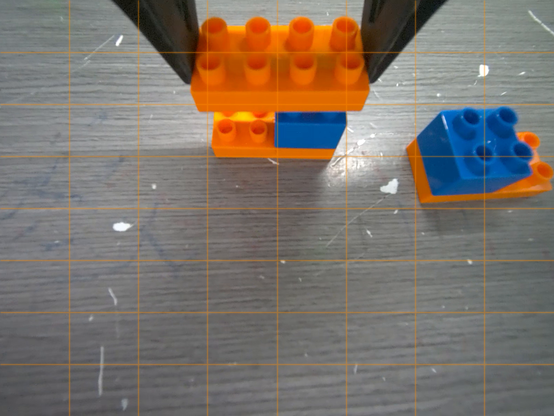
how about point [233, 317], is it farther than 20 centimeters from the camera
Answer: Nope
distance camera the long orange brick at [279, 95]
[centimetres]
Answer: 8.1 centimeters
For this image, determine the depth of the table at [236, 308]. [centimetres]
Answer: 10.1 centimeters
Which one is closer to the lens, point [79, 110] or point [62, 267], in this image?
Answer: Point [62, 267]
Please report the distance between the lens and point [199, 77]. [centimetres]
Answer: 8.1 centimeters
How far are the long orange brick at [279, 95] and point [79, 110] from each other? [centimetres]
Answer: 11.7 centimeters
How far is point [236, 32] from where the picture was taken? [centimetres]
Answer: 8.6 centimeters
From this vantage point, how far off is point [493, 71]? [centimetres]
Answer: 15.2 centimeters
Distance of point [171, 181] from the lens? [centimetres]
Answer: 11.6 centimeters
